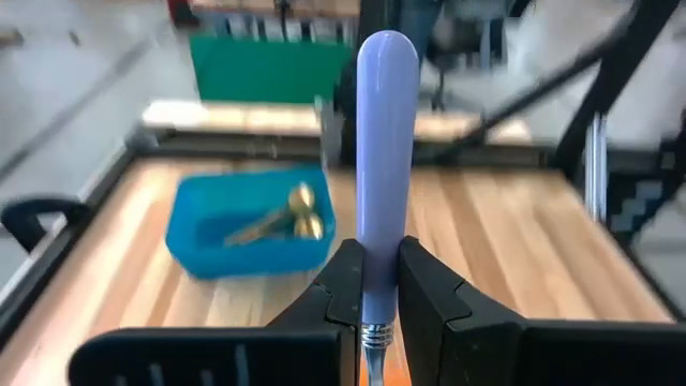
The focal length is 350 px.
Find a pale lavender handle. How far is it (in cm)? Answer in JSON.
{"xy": [387, 58], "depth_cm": 8.3}
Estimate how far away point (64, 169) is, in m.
1.863
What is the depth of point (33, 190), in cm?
173.7
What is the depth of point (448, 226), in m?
0.499
